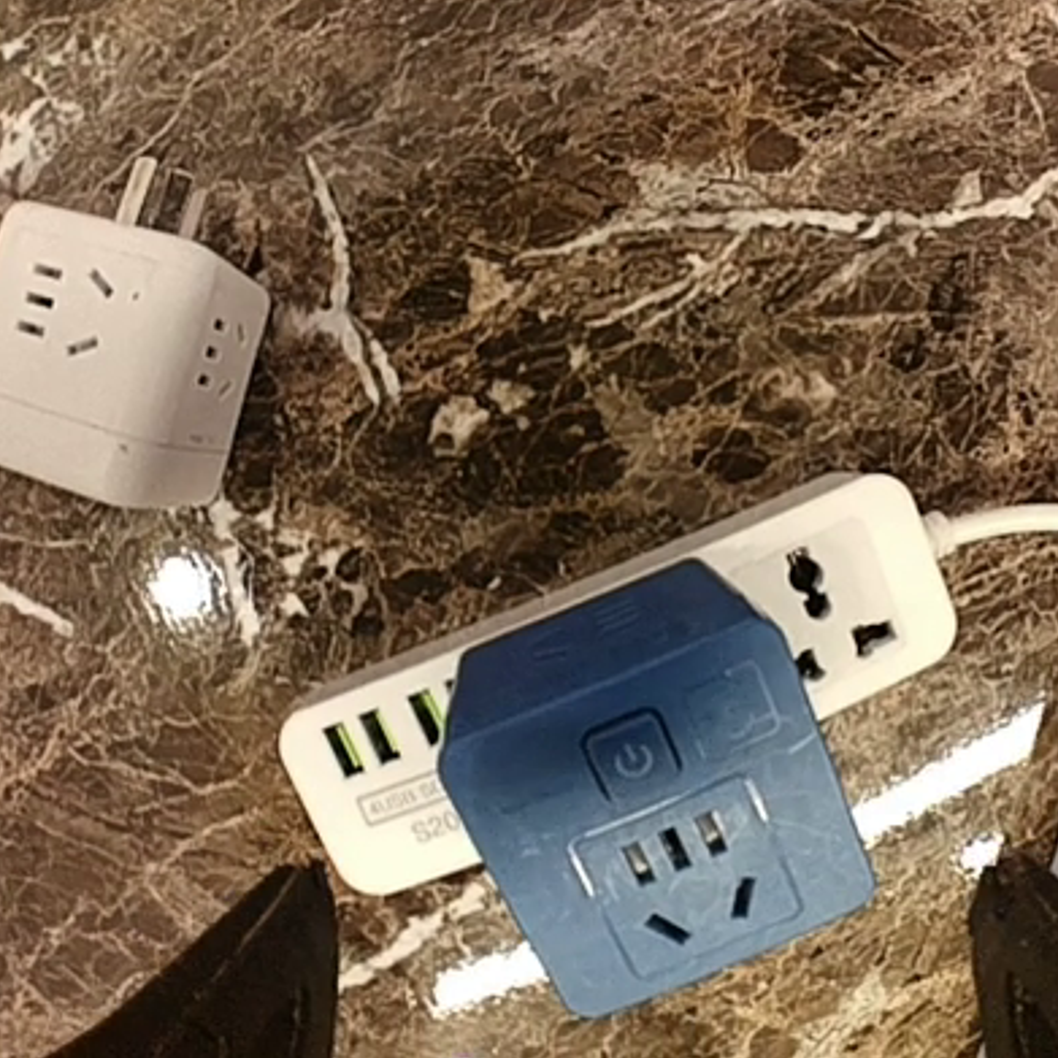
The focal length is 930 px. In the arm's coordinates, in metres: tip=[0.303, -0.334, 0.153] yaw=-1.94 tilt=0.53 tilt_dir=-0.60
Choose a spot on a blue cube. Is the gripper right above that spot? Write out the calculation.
Blue cube: at (648, 818)
Where the gripper would land: (628, 803)
Error right in the image ≈ 0.002 m
Error up in the image ≈ -0.003 m
Image right, in the arm's axes = (cos(yaw), sin(yaw)) = (cos(-1.94), sin(-1.94)) = (-0.361, -0.933)
Image up, in the arm's axes = (-sin(yaw), cos(yaw)) = (0.933, -0.361)
Move = error right * image right + error up * image up = 0.002 * (-0.361, -0.933) + (-0.003) * (0.933, -0.361) = (-0.004, -0.001) m
Goal = tip + move = (0.303, -0.334) + (-0.004, -0.001) = (0.299, -0.335) m
Length of the move = sqrt((-0.004)^2 + (-0.001)^2) = 0.004 m
Lined up (within 0.02 m)? 0.004 < 0.02, so yes
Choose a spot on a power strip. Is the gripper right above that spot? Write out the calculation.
Power strip: at (899, 547)
Where the gripper would land: (628, 803)
Error right in the image ≈ 0.069 m
Error up in the image ≈ 0.037 m
Image right, in the arm's axes = (cos(yaw), sin(yaw)) = (cos(-1.94), sin(-1.94)) = (-0.361, -0.933)
Image up, in the arm's axes = (-sin(yaw), cos(yaw)) = (0.933, -0.361)
Move = error right * image right + error up * image up = 0.069 * (-0.361, -0.933) + 0.037 * (0.933, -0.361) = (0.010, -0.078) m
Goal = tip + move = (0.303, -0.334) + (0.010, -0.078) = (0.313, -0.412) m
Length of the move = sqrt(0.010^2 + (-0.078)^2) = 0.079 m
Lined up (within 0.02 m)? 0.079 >= 0.02, so no
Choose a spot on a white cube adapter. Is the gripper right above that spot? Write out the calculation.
White cube adapter: at (96, 353)
Where the gripper would land: (628, 803)
Error right in the image ≈ -0.107 m
Error up in the image ≈ 0.079 m
Image right, in the arm's axes = (cos(yaw), sin(yaw)) = (cos(-1.94), sin(-1.94)) = (-0.361, -0.933)
Image up, in the arm's axes = (-sin(yaw), cos(yaw)) = (0.933, -0.361)
Move = error right * image right + error up * image up = -0.107 * (-0.361, -0.933) + 0.079 * (0.933, -0.361) = (0.112, 0.071) m
Goal = tip + move = (0.303, -0.334) + (0.112, 0.071) = (0.415, -0.263) m
Length of the move = sqrt(0.112^2 + 0.071^2) = 0.133 m
Lined up (within 0.02 m)? 0.133 >= 0.02, so no
